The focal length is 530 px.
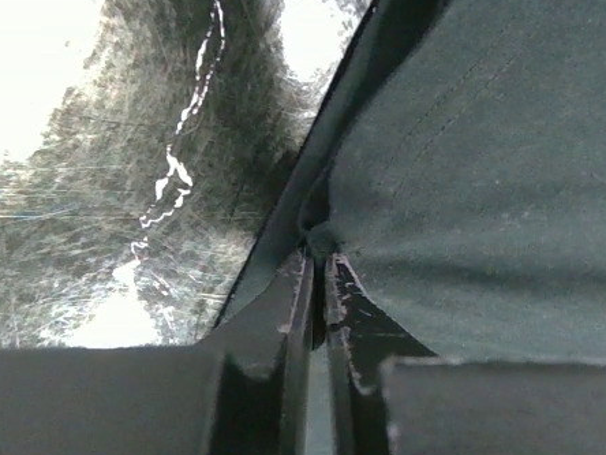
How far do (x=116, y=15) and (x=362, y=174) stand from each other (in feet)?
0.227

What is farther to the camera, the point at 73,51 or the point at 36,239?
the point at 36,239

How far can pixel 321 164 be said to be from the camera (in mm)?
137

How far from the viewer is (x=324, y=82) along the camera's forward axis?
4.91 inches

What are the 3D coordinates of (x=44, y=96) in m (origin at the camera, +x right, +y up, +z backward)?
(-0.056, 0.028, -0.115)

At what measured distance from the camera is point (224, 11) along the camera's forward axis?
0.111 metres

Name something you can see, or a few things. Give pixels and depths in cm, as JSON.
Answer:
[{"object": "cloth", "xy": [543, 108], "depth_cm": 13.7}]

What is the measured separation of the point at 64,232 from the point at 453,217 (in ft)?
0.342

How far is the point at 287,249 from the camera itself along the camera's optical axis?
152mm

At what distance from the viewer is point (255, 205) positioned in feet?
0.466

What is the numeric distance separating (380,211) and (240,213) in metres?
0.038

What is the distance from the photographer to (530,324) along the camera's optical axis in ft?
0.611

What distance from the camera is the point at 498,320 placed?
18.2 cm

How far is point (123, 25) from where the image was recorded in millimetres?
109

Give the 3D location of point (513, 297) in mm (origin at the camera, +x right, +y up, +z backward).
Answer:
(70, -23, -175)

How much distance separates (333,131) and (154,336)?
0.083 metres

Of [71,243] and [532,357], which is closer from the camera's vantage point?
[71,243]

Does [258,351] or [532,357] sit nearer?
[258,351]
